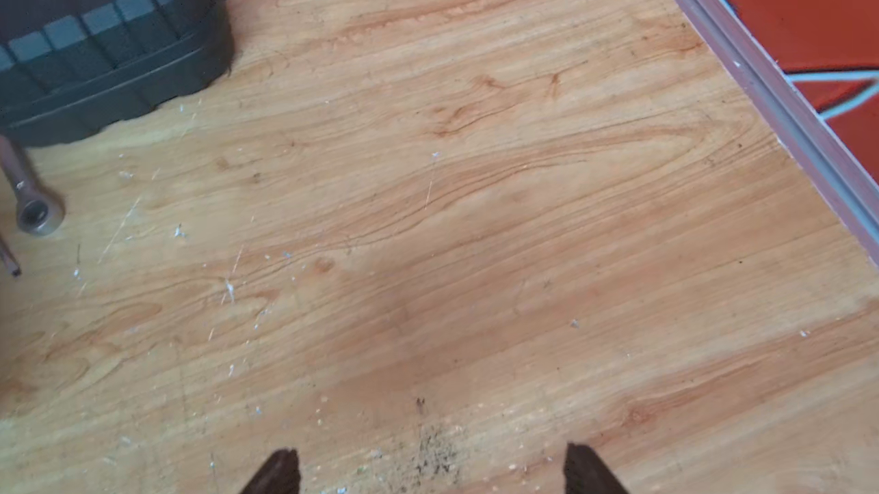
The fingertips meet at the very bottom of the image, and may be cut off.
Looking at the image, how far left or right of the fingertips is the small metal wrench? 0.210 m left, approximately.
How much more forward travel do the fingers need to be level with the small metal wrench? About 0.152 m along the axis.
